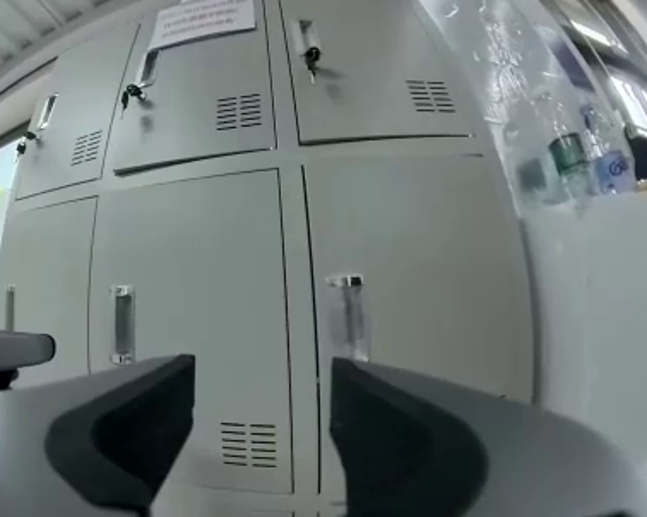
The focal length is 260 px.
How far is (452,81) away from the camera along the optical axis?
1.187 ft

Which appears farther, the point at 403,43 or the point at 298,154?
the point at 403,43

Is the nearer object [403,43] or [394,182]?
[394,182]

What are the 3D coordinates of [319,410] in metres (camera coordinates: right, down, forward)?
(0.001, 0.175, 0.286)

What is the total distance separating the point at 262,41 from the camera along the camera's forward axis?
34.9cm

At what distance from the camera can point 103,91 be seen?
320mm

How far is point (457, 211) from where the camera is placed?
32.8 cm

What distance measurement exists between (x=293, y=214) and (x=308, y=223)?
2.2cm

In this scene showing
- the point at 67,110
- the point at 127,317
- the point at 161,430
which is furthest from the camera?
the point at 67,110

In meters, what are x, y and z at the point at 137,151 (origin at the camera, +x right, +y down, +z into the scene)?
(-0.275, -0.162, 0.303)

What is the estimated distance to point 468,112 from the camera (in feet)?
1.163

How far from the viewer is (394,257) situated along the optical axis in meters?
0.313

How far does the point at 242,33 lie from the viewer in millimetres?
350

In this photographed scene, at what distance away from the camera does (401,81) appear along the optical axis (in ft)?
1.154

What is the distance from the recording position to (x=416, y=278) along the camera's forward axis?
0.312m

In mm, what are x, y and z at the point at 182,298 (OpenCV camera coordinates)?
(-172, 54, 287)

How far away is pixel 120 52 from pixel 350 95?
500 mm

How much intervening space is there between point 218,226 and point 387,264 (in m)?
0.212

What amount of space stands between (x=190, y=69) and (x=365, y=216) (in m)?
0.379

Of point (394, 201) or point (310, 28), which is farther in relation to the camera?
point (310, 28)

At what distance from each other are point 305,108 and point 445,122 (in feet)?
0.674

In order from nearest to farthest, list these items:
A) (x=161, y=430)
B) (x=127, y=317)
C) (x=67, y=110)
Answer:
(x=161, y=430) → (x=127, y=317) → (x=67, y=110)

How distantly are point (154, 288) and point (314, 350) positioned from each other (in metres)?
0.214
